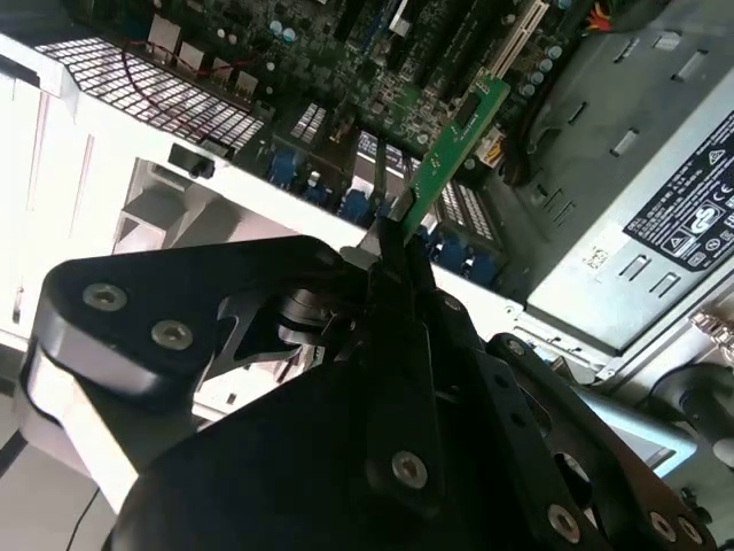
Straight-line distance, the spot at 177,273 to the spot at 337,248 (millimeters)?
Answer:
128 millimeters
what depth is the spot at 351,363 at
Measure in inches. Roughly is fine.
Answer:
4 inches
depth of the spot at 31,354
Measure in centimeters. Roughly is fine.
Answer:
8 centimeters
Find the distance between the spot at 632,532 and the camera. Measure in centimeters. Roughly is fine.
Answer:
8 centimeters
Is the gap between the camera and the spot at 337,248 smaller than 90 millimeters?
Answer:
no
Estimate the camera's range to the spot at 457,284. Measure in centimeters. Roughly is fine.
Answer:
22 centimeters
